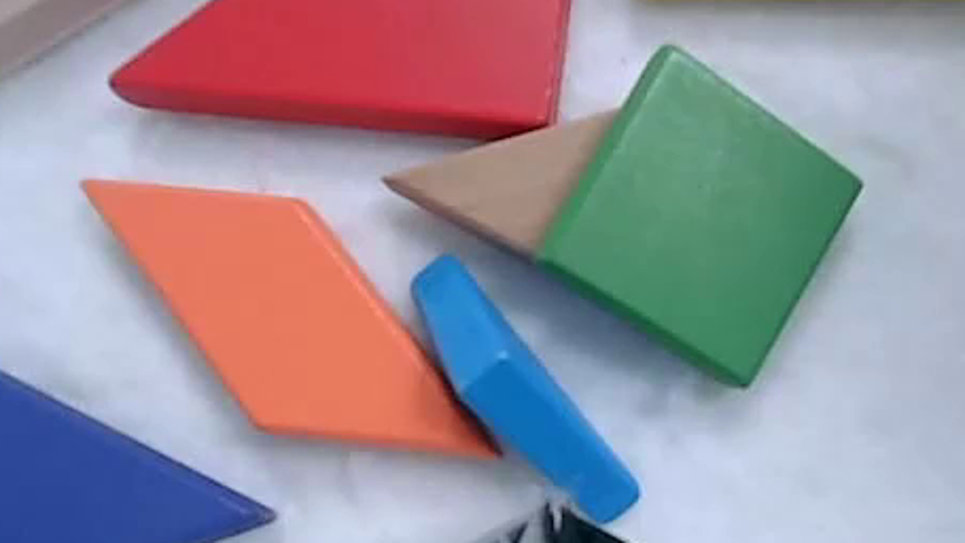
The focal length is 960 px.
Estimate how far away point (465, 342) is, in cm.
12.6
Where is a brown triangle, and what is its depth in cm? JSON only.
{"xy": [490, 189], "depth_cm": 14.0}
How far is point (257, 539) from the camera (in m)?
0.144
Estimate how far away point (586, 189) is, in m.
0.131
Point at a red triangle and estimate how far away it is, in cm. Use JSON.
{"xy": [391, 7], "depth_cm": 14.7}
